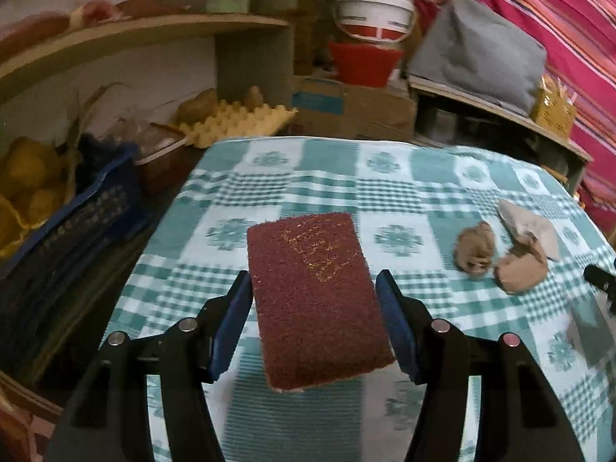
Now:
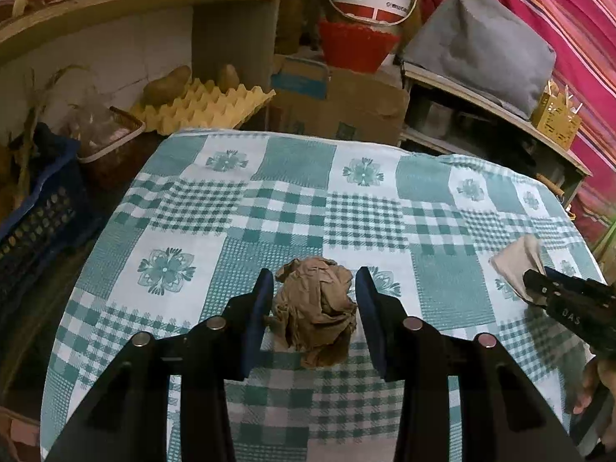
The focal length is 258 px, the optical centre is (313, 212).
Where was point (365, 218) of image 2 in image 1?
[388, 194]
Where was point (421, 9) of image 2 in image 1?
[420, 24]
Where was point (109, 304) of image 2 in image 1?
[181, 262]
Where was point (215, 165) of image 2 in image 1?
[261, 162]
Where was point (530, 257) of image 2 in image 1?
[530, 221]
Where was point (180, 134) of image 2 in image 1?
[225, 141]
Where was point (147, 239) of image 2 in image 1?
[212, 214]
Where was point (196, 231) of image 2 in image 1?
[255, 206]
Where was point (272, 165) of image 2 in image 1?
[309, 159]
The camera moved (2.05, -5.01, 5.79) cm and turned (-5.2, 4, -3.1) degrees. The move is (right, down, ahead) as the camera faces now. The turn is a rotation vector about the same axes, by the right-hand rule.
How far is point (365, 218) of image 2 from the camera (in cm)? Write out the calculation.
Same point in image 1: (388, 194)
Lens distortion: small
With the camera's turn undone = (388, 194) rotated by (5.2, -4, 3.1) degrees = (371, 174)
Shift in y = 174 - 218 = -44 px
Pixels from centre = 174 - 212 = -38 px
Depth = (focal length · move down - pixels from centre · move ahead) / shift = (258 · (-5.01) - (-38) · 5.79) / (-44) = (-1292.58 - (-220.02)) / (-44) = -1072.56 / (-44) = 24.4 cm
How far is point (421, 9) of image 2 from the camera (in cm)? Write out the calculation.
Same point in image 1: (420, 24)
Lens distortion: too large to triangulate
Estimated depth ≈ 66.6 cm
